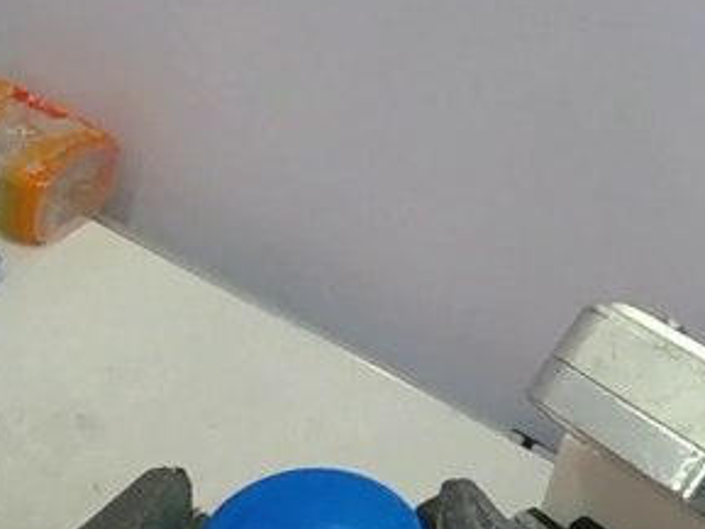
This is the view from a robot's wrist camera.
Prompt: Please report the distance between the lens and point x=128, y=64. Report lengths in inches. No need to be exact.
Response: Depth: 33 in.

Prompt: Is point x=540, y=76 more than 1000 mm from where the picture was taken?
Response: Nope.

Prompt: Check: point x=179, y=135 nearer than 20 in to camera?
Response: Nope.

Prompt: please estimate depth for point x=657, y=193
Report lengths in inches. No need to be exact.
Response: I'd estimate 29 in.

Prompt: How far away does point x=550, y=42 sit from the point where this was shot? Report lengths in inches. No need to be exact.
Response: 28 in from the camera.

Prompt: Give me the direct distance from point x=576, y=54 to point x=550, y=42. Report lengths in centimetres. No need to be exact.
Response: It comes to 2 cm.

